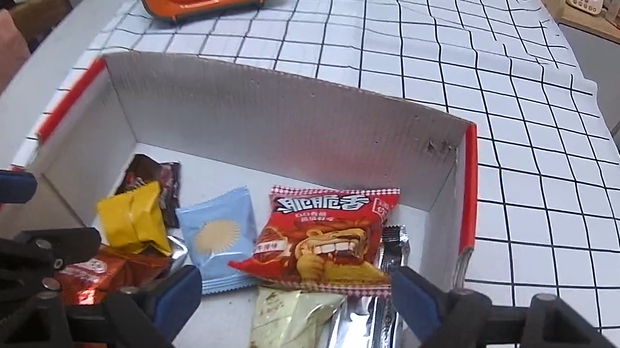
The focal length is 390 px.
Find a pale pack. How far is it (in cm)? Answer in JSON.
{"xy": [287, 334], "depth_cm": 20.8}
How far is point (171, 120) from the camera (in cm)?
30.5
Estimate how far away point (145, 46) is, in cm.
43.3
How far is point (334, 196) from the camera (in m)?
0.270
